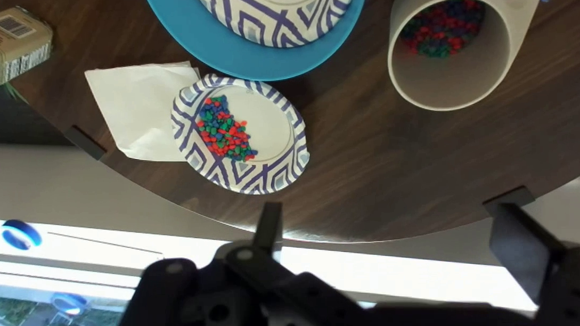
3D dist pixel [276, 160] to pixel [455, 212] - 0.227 m.
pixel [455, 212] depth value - 0.465 m.
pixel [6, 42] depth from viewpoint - 0.379 m.
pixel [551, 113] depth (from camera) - 0.366 m.
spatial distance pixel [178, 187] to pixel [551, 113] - 0.445 m.
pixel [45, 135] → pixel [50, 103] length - 0.903 m.
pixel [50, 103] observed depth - 0.492 m.
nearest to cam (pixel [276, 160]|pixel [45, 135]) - Pixel [276, 160].
